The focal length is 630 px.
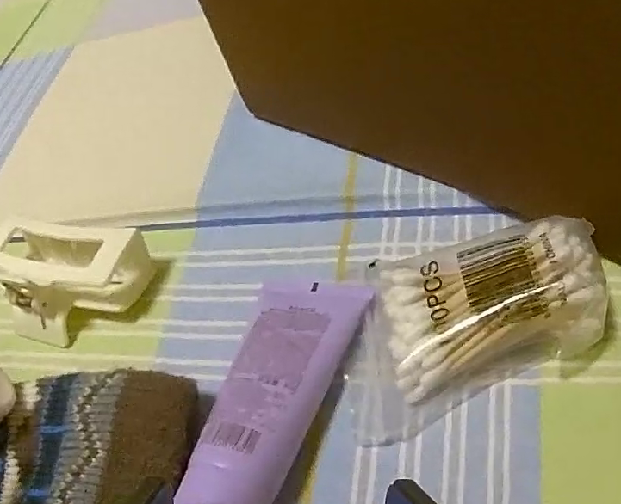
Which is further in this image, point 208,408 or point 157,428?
point 208,408

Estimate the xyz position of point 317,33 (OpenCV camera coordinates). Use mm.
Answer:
(3, -82, 233)

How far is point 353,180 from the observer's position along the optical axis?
0.278 meters

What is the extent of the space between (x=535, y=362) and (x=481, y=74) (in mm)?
97

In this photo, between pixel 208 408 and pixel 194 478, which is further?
pixel 208 408

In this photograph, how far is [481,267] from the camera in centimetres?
20.8

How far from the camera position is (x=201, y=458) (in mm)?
188

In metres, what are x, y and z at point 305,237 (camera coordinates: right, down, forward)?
(-0.002, -0.006, 0.267)

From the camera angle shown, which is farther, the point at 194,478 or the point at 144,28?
the point at 144,28

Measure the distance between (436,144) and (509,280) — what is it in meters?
0.068

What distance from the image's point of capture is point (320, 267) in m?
0.256

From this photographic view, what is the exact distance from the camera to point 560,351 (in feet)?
0.671

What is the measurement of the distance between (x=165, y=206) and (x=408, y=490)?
209 millimetres

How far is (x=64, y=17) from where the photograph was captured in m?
0.457

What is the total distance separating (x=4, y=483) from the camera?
0.207m

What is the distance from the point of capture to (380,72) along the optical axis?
0.230 metres

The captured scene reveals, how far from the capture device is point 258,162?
299 millimetres

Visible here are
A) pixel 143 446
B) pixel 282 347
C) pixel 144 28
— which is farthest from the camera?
pixel 144 28

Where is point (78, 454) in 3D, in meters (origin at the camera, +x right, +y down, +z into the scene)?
(-0.079, 0.068, 0.202)

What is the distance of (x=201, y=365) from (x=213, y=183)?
9.5 cm

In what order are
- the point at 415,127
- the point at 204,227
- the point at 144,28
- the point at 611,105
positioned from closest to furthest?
the point at 611,105
the point at 415,127
the point at 204,227
the point at 144,28

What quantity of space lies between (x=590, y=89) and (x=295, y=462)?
0.151m

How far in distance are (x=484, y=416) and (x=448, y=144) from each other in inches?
3.98
